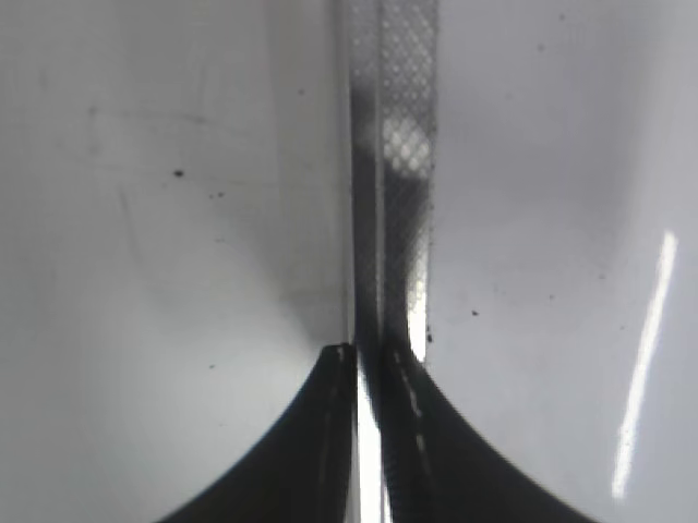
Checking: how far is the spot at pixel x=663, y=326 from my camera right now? Roughly 13.1 cm.
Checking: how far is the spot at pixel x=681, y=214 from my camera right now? Roughly 12.0 cm.
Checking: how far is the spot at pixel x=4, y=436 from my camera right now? Roughly 13.0 cm.
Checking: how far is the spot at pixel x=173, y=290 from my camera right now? Roughly 11.9 cm.
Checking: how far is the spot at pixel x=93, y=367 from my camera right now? Roughly 12.5 cm.
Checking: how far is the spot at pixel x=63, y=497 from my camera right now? Roughly 13.8 cm.
